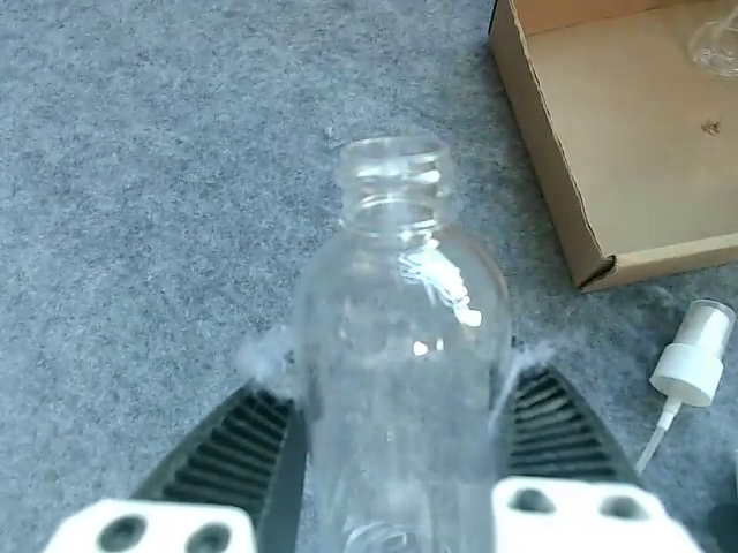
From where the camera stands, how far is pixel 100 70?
0.294 meters

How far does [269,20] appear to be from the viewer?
294 mm

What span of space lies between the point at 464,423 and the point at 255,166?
19.5 cm

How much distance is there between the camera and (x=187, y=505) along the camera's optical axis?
8.0 cm

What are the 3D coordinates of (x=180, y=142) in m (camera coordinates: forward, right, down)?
(0.275, -0.099, -0.070)

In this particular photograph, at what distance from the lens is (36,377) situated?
242 mm

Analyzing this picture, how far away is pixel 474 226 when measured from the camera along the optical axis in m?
0.247

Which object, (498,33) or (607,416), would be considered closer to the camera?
(607,416)

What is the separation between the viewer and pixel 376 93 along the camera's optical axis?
10.74 inches

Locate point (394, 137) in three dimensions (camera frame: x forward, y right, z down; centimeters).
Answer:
(26.4, 1.3, -7.0)

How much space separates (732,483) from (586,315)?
3.33 inches

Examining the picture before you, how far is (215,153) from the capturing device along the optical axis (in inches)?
10.66

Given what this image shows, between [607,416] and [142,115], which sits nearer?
[607,416]

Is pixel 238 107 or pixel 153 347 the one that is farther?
pixel 238 107

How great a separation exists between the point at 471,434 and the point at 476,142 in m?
0.183

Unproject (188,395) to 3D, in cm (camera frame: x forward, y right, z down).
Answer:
(23.4, -8.1, 5.4)

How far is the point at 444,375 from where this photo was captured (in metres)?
0.110

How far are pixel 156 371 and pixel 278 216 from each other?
92 mm

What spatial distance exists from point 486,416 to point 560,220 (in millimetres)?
146

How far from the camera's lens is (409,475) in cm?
11.5

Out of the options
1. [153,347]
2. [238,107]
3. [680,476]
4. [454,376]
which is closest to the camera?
[454,376]

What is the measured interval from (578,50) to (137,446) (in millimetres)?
284

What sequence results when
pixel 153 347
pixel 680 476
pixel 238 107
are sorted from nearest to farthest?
pixel 680 476
pixel 153 347
pixel 238 107
